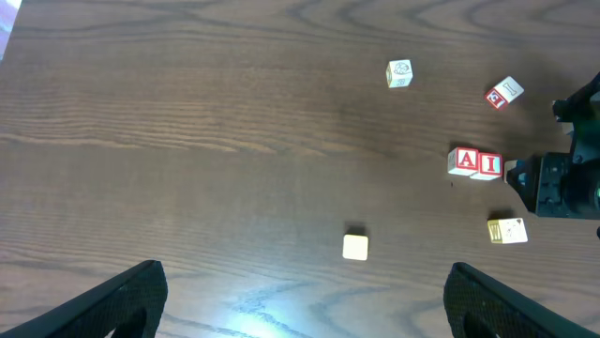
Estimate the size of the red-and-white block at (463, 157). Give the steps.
Real span ≈ 3.7 cm
Edges: (463, 147), (463, 175)
Span in the image = 175 - 147 = 28 px
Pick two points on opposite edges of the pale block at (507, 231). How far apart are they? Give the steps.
Real span ≈ 3.0 cm
Edges: (506, 218), (508, 243)
Span in the image = √((508 - 506)² + (243 - 218)²) = 25 px
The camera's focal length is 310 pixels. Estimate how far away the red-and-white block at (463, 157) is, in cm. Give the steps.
Depth = focal length × real span / span in the image = 310 × 3.7 / 28 = 41.0 cm
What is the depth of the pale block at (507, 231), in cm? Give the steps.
Depth = focal length × real span / span in the image = 310 × 3.0 / 25 = 37.2 cm
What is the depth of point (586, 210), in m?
0.276
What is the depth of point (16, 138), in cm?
50.5
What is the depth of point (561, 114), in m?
0.314
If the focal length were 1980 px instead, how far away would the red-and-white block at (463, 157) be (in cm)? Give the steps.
Depth = focal length × real span / span in the image = 1980 × 3.7 / 28 = 261.6 cm
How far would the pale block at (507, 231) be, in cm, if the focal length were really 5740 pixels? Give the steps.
Depth = focal length × real span / span in the image = 5740 × 3.0 / 25 = 688.8 cm
